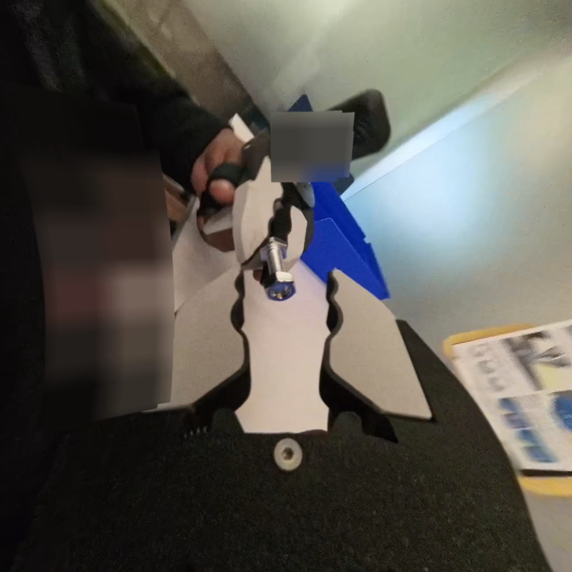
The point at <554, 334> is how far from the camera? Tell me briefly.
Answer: Approximately 54.9 centimeters.
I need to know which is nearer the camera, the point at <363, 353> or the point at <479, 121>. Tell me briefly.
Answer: The point at <363, 353> is closest.
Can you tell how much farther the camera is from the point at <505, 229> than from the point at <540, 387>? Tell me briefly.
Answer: Estimated 26.1 centimeters.
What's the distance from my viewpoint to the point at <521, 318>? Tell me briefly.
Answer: Roughly 63.3 centimeters.
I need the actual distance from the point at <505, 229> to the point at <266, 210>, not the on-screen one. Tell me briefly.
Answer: Estimated: 95.1 centimeters.
